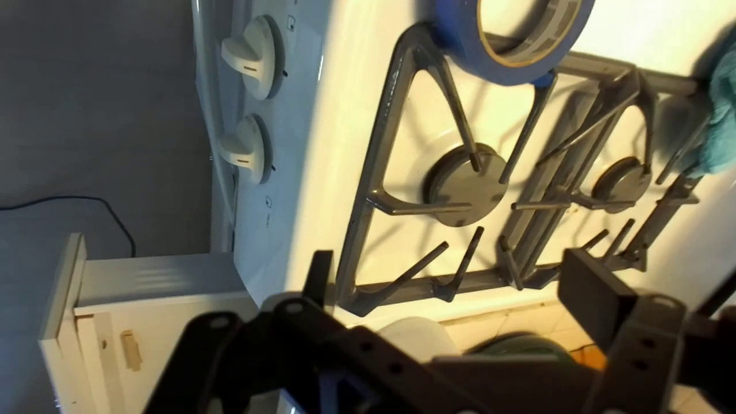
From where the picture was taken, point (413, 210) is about 336 millimetres away.
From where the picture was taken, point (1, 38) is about 931 millimetres away.
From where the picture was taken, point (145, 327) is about 565 millimetres away.
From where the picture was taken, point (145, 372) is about 619 millimetres away.
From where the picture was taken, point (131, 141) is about 1154 millimetres away.
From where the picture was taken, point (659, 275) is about 655 millimetres away.
